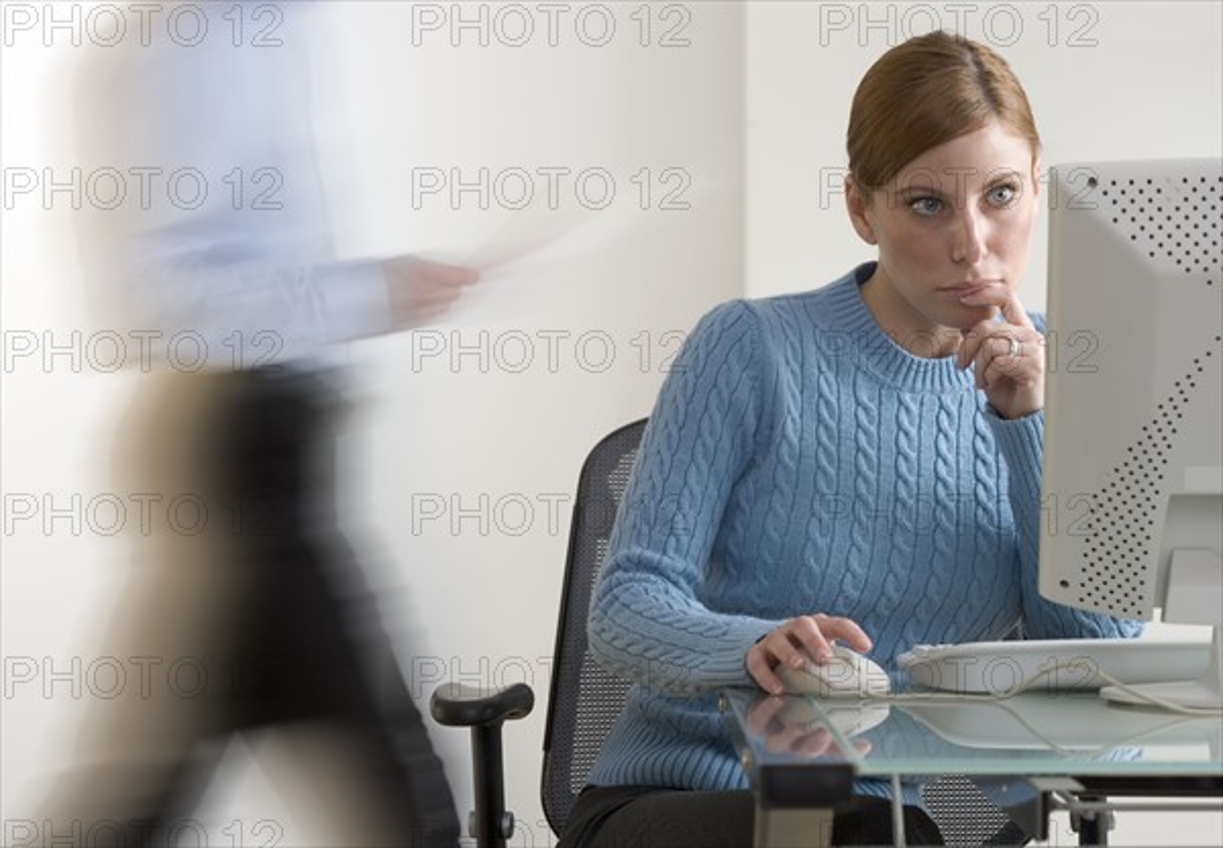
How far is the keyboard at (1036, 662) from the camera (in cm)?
211.0
